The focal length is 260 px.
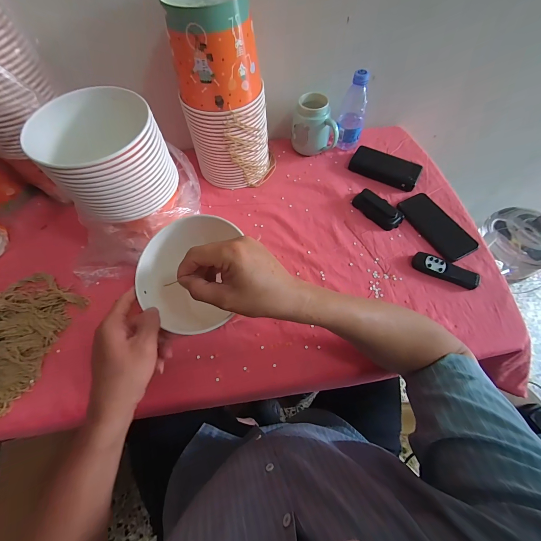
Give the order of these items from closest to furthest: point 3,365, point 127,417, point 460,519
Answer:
1. point 460,519
2. point 127,417
3. point 3,365

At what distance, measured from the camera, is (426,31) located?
0.54m

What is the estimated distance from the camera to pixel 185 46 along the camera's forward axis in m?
0.40

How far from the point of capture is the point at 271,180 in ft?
2.06

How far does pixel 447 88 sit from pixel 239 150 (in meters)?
0.45

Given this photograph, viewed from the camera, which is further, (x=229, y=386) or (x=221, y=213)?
(x=221, y=213)

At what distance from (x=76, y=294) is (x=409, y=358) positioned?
564 mm

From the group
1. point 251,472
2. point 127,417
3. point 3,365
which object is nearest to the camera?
point 127,417

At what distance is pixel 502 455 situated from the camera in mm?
232

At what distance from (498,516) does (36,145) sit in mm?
626

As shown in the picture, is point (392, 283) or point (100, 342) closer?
point (100, 342)

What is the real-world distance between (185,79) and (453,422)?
60.7 cm

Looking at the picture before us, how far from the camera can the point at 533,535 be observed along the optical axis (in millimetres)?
183

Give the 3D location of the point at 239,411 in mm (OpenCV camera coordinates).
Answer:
(-104, 475, 882)

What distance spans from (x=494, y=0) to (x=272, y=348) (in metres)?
0.72

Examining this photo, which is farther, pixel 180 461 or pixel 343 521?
pixel 180 461

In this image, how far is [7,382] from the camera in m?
0.41

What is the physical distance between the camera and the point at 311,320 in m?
0.29

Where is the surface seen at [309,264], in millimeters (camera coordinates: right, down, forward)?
(76, -12, 518)

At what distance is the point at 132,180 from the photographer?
15.58 inches

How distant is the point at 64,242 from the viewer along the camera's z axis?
0.56 meters

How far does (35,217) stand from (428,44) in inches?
36.26

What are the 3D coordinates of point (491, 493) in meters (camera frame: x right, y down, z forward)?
(0.185, 0.188, 0.220)
